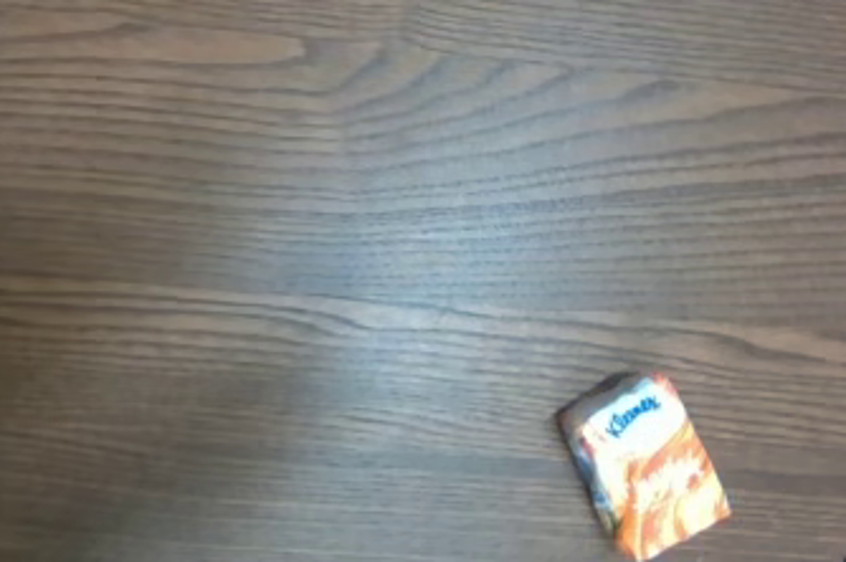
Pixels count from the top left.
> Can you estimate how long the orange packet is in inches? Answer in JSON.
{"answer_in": 3.1}
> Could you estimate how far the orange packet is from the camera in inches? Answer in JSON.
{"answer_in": 14.8}
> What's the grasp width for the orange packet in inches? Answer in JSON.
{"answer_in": 2.1}
